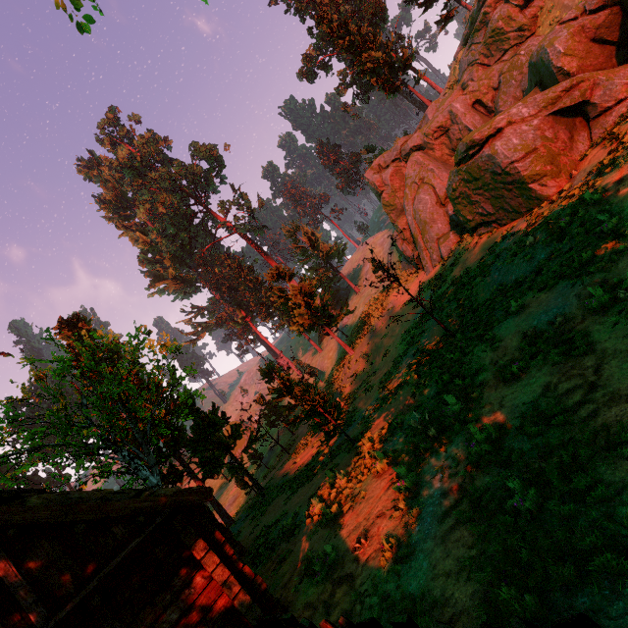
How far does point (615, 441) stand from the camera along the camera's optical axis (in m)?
4.37

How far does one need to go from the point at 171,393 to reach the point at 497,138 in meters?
23.5

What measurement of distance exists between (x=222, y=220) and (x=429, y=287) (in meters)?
49.0

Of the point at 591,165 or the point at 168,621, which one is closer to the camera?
the point at 168,621

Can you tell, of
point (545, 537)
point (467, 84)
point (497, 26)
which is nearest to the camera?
point (545, 537)

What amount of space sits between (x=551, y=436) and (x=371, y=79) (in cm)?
3867

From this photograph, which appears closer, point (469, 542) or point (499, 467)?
point (469, 542)

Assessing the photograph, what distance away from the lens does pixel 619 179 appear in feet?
32.4

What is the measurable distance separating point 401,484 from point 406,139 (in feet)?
107

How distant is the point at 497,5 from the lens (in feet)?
75.5

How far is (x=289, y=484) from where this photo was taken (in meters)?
17.2

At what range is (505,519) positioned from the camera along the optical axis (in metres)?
4.73

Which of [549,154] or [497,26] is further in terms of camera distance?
[497,26]

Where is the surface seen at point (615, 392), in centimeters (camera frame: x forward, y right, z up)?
(511, 491, -127)

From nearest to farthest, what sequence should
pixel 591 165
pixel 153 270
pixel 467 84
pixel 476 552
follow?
pixel 476 552
pixel 591 165
pixel 467 84
pixel 153 270

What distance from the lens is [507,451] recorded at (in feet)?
19.3

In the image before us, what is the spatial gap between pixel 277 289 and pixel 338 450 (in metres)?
18.4

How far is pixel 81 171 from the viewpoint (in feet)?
224

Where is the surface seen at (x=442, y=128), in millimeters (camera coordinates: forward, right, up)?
(26875, 10960, 15915)

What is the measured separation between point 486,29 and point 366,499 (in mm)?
33357

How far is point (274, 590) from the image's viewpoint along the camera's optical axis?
29.1 feet

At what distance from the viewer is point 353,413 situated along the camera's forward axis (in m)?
18.9

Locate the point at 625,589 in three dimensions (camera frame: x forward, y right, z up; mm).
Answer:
(3105, 3081, -2722)
